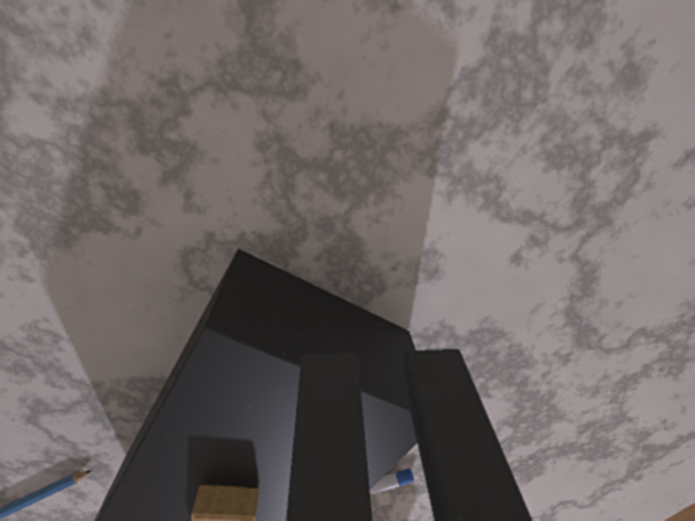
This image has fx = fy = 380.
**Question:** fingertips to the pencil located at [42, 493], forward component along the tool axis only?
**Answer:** Estimated 7.9 cm.

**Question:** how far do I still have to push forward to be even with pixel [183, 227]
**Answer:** Around 9.6 cm to go.

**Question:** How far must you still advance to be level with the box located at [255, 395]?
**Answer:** 3.3 cm along the approach axis.

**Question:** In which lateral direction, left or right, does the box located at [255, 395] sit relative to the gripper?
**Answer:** Left, I think.

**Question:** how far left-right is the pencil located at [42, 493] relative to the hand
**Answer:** Something like 20.8 cm left.

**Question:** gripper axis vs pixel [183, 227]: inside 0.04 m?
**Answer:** no

